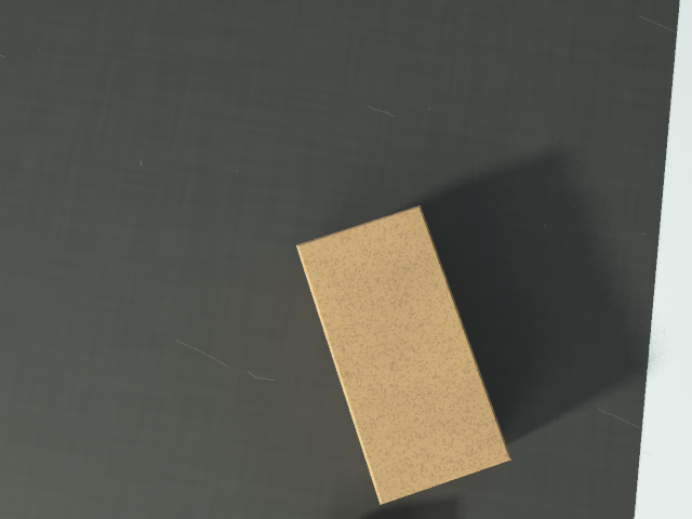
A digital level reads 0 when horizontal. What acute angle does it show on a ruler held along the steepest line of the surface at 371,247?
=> 0°.
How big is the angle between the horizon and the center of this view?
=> 79°.
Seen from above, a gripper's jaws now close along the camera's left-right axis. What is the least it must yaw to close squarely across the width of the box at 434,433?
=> 17°.
